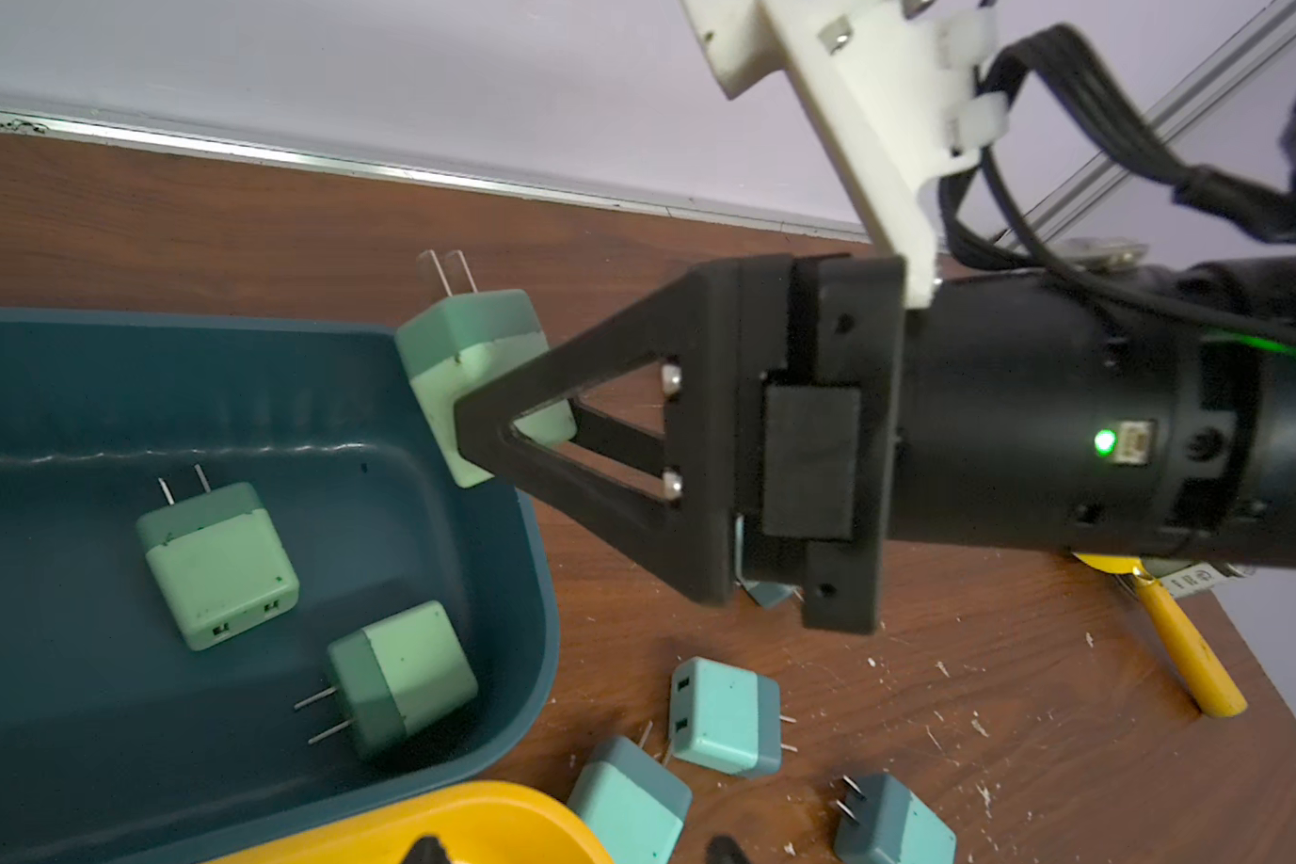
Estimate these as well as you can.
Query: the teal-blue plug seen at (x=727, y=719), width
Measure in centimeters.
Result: The estimated width of the teal-blue plug seen at (x=727, y=719) is 5.1 cm.
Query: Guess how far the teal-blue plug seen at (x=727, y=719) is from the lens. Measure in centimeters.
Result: Looking through the camera, the teal-blue plug seen at (x=727, y=719) is about 28.1 cm away.
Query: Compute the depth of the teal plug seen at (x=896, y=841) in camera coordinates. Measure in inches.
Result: In this image, the depth of the teal plug seen at (x=896, y=841) is roughly 11.2 in.
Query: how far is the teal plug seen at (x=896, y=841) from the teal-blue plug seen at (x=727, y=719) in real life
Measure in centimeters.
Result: Measured in 3D, the distance from the teal-blue plug seen at (x=727, y=719) to the teal plug seen at (x=896, y=841) is 9.4 cm.
